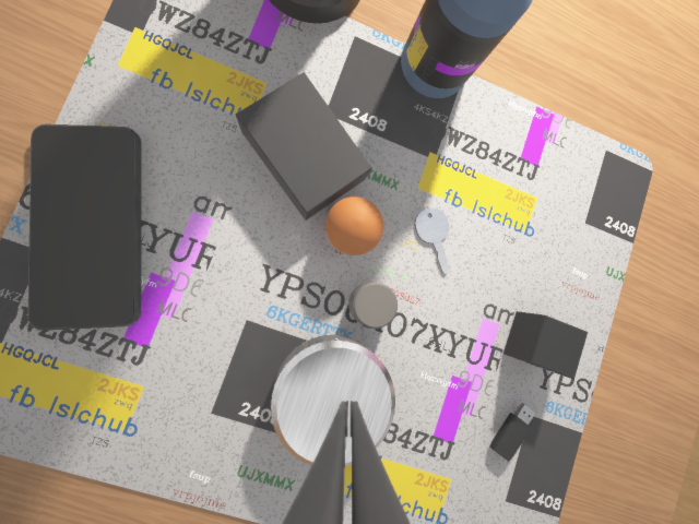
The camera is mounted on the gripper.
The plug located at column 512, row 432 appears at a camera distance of 27.9 cm.
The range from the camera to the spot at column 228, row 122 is 27.0 cm.
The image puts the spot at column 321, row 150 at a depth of 24.7 cm.
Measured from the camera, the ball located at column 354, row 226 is 23.6 cm away.
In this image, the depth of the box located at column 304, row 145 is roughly 24.6 cm.
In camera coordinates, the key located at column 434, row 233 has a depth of 28.6 cm.
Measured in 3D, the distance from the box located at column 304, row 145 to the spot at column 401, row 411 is 21.3 cm.
